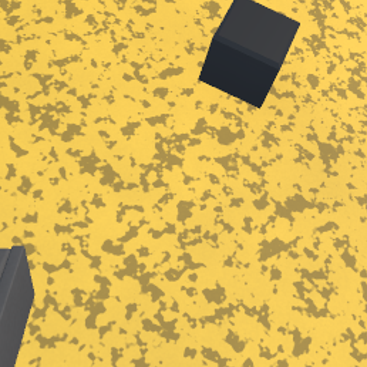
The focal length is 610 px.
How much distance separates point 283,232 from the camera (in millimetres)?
183

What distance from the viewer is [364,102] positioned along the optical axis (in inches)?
8.44

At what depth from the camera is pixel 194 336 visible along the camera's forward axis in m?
0.162

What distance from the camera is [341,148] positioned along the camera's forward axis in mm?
202

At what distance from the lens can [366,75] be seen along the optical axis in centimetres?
22.1

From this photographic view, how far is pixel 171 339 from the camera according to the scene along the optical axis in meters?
0.161

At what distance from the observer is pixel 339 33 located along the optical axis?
0.752ft

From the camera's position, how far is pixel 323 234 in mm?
185

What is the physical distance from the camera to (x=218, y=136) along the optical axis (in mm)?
195
